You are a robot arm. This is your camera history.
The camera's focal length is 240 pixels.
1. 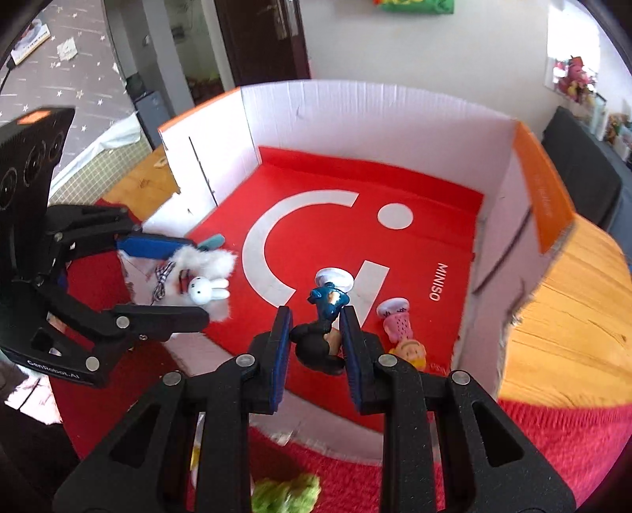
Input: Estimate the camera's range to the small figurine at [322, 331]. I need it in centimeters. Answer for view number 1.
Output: 10.3
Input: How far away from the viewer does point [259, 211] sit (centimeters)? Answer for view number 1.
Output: 23.9
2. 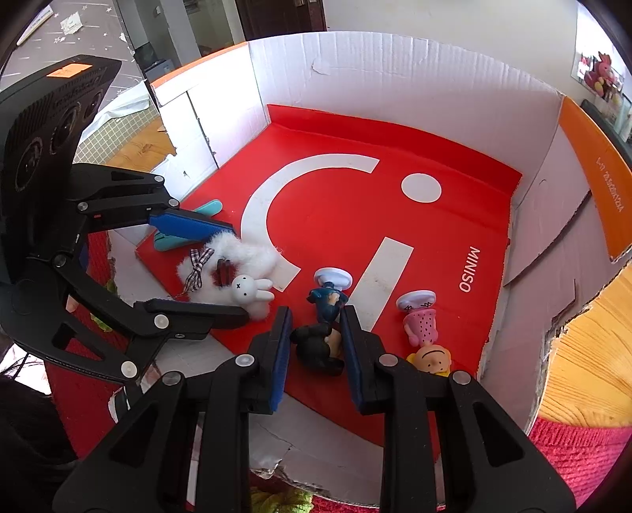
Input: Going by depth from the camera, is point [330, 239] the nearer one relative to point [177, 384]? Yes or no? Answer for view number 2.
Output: No.
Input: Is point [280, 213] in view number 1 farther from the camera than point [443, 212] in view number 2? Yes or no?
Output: Yes.
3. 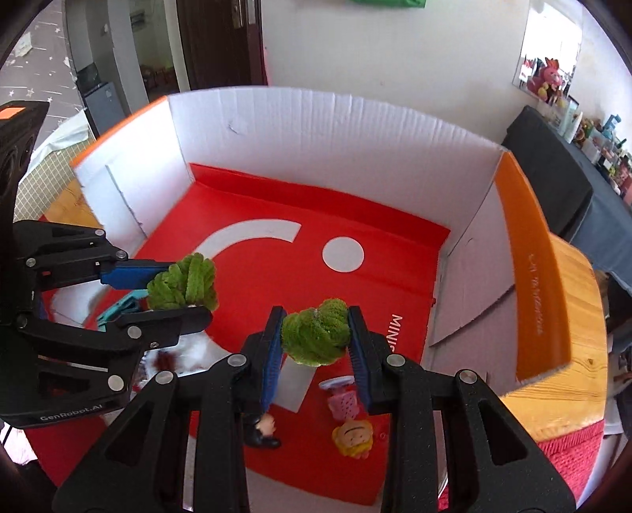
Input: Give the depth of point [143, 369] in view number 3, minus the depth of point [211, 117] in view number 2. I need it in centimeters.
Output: -7.6
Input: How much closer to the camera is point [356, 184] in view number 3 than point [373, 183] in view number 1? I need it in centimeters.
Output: 5.6
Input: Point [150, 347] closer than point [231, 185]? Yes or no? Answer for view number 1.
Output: Yes.
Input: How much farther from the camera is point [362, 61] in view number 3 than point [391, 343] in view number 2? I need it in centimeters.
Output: 74.0
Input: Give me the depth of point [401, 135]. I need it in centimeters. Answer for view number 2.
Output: 17.9
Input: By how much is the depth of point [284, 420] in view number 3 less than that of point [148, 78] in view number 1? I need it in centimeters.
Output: 161.7
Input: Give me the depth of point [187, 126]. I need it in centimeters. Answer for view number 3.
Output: 18.6
